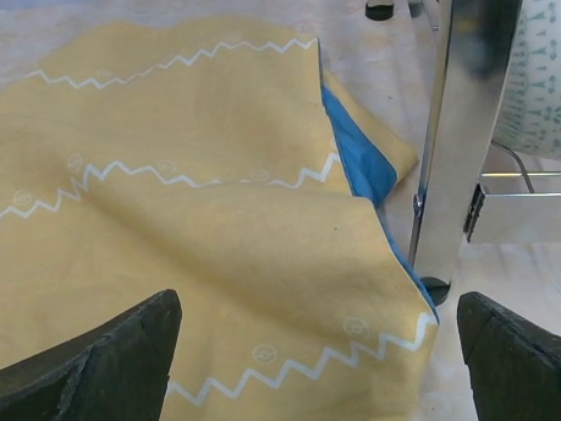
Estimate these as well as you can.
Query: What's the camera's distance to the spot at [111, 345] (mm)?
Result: 104
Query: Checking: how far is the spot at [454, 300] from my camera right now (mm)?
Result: 224
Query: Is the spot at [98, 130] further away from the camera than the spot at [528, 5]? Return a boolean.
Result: True
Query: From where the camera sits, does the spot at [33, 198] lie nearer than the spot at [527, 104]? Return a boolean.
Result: False
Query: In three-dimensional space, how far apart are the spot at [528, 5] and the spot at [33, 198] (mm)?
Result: 268
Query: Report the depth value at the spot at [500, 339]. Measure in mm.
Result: 109
